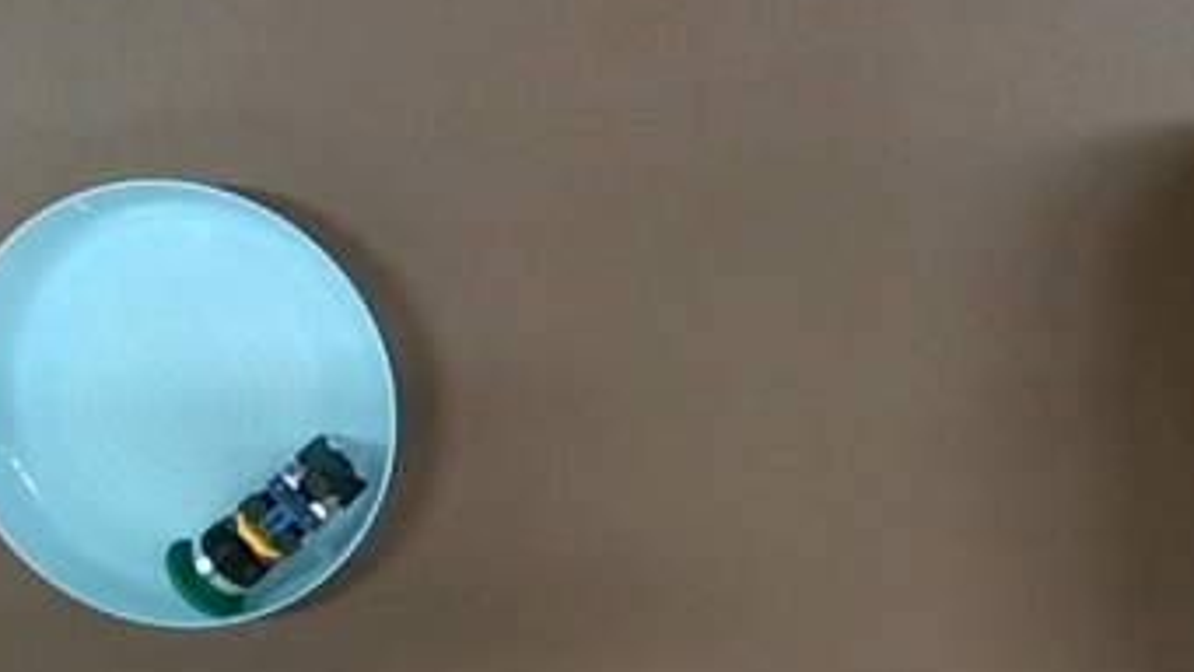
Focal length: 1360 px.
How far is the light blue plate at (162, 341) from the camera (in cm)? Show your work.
True span ≈ 18.2 cm
Opposite edges: (171, 183), (171, 624)
Span in pixels = 624 - 183 = 441 px
Depth = focal length × true span / span in pixels = 1360 × 18.2 / 441 = 56.1 cm
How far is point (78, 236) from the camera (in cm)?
54.5
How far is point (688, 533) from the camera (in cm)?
56.7
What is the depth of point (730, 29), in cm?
53.3
